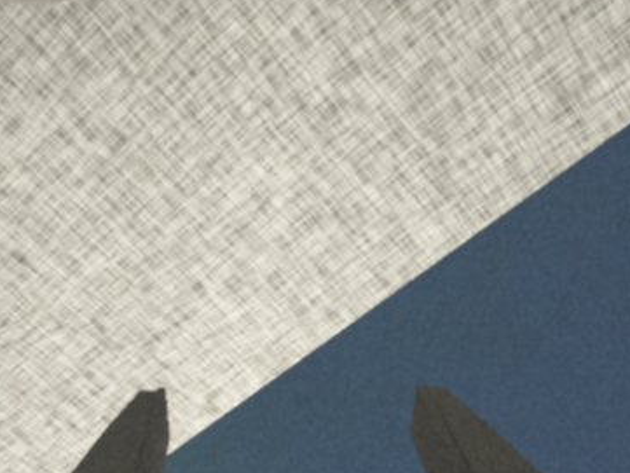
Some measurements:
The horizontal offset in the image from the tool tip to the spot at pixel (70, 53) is 8 centimeters left.
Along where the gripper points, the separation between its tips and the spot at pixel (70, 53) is 12 centimeters.
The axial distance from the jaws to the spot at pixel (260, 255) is 12 centimeters.
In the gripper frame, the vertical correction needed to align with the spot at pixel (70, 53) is 8 centimeters up.
